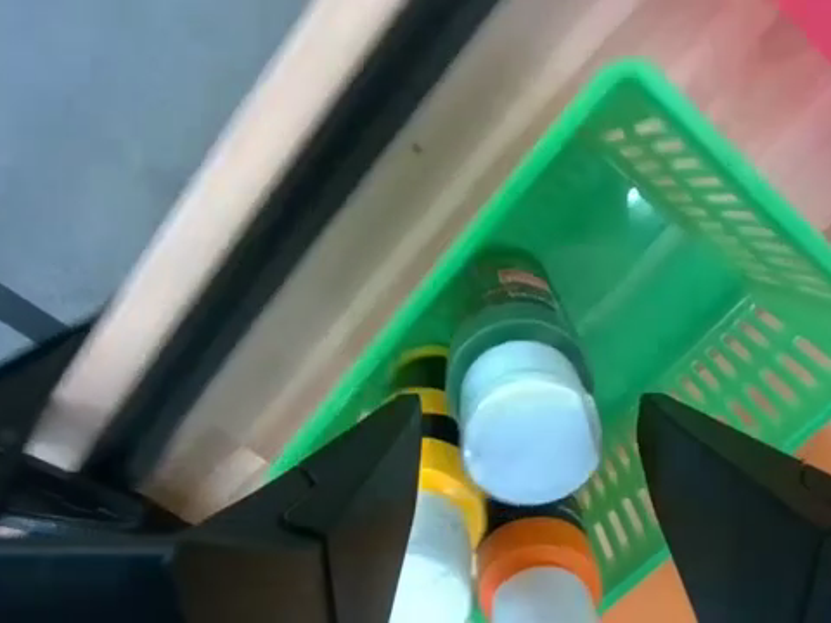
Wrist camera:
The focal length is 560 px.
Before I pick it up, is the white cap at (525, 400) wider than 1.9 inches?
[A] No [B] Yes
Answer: A
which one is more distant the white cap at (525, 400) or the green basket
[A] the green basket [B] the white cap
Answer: A
